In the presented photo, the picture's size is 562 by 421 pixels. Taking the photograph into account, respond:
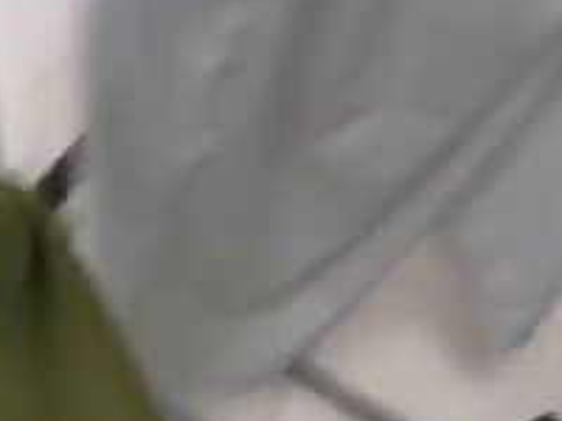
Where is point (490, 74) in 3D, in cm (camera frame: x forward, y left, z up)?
(59.9, -13.7, 9.0)

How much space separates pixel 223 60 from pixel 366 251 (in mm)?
319

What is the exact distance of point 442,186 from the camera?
2.315ft

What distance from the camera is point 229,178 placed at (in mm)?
567

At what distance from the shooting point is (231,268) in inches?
27.53

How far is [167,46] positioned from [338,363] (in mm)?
757

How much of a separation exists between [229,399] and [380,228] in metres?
0.459

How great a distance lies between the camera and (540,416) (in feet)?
3.789

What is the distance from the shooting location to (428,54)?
1.876 feet

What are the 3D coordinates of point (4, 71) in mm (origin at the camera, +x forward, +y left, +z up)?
(1341, 406, 204)

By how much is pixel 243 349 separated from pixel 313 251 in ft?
0.538

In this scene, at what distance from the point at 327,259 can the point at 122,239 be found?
18.7 centimetres

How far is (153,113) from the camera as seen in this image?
0.509 m

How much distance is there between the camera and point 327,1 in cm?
48.8

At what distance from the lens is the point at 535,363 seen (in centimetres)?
120.6

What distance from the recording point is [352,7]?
1.659 feet

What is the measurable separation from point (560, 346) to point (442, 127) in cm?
69.8

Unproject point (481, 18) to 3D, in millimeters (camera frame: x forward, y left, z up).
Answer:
(556, -122, 117)
